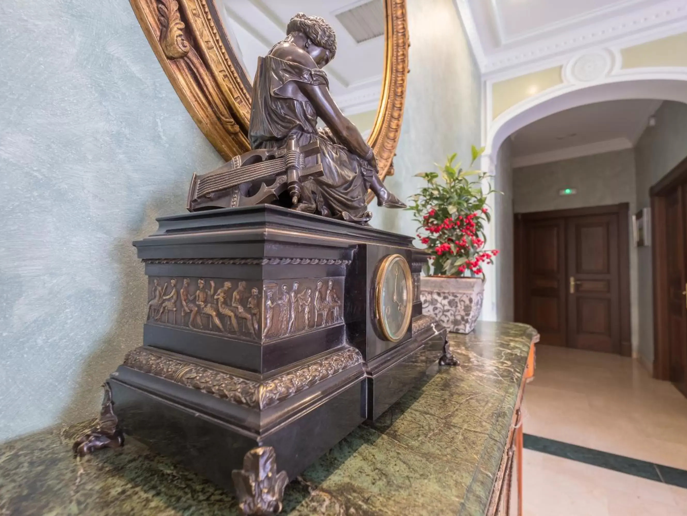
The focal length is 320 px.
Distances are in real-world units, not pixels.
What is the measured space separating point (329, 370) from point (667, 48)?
3.43 m

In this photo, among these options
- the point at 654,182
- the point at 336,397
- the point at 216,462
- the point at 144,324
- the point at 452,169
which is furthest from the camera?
the point at 654,182

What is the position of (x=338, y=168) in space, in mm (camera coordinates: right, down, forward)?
(-10, -162, 570)

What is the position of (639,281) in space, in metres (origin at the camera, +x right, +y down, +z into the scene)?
(4.00, 0.33, 4.36)

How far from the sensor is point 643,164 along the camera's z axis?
4139 mm

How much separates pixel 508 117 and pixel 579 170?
2.97 meters

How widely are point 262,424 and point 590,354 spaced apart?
5.65m

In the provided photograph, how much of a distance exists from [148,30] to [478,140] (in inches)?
114

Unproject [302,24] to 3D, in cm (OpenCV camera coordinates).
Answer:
(-8, -42, 57)

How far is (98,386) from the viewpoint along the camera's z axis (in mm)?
489

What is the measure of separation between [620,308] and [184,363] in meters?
5.95

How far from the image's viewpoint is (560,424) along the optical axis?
2434 mm

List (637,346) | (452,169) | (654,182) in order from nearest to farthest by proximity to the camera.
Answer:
1. (452,169)
2. (654,182)
3. (637,346)

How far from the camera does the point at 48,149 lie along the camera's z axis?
0.44 meters

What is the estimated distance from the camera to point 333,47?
2.00 feet

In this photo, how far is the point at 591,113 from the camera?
12.6ft

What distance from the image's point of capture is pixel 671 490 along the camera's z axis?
5.68 ft

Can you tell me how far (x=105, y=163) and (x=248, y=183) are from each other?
0.77 feet

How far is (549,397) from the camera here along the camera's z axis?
293cm

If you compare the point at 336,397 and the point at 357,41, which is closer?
the point at 336,397

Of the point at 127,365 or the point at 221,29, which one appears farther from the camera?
the point at 221,29

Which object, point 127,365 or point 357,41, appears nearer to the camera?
point 127,365

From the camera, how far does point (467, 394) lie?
0.63 meters
